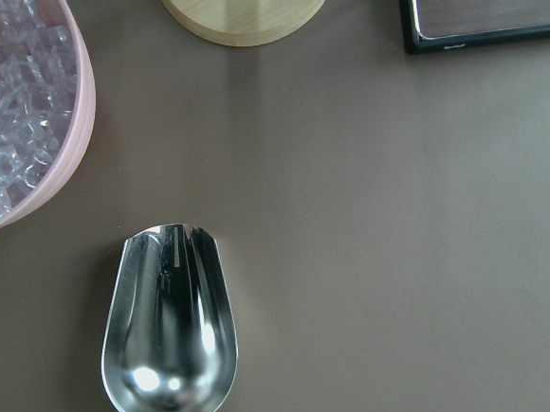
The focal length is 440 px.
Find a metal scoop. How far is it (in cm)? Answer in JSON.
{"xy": [169, 357], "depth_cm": 32.2}
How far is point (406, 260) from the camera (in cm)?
34.1
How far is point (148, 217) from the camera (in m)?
0.35
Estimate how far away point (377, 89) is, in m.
0.34
